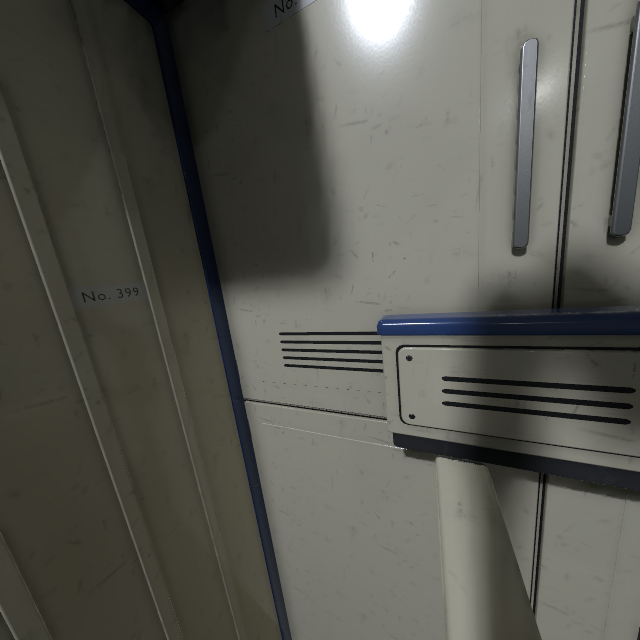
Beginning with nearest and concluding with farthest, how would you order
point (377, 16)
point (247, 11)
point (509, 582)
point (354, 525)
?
point (509, 582)
point (377, 16)
point (247, 11)
point (354, 525)

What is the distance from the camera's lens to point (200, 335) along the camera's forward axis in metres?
0.300

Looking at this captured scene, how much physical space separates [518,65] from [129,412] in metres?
0.432

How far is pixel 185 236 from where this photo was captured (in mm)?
285

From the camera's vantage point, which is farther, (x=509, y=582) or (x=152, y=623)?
(x=152, y=623)

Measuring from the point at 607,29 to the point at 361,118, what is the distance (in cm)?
16.1

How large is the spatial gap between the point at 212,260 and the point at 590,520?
0.489 metres

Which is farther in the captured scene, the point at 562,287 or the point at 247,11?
the point at 247,11

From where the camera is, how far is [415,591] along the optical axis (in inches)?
12.46

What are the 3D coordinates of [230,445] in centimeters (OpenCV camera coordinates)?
(-13.0, 18.2, 34.0)

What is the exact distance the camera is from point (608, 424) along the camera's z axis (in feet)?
0.508

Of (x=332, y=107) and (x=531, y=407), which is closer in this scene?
(x=531, y=407)

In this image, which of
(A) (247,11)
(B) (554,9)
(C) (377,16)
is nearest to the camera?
(B) (554,9)

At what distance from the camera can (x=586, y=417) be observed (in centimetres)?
15.8

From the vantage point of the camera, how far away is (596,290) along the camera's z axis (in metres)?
0.182

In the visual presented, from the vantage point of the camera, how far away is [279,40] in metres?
0.228

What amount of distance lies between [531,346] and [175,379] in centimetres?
33.2

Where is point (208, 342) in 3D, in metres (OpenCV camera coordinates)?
(-0.148, 0.030, 0.311)

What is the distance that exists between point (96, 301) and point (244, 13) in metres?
0.317

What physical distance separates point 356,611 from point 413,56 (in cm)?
70.2

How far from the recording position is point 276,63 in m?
0.234

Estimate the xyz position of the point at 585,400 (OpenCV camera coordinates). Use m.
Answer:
(0.177, 0.054, 0.156)

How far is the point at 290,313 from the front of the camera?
11.59 inches
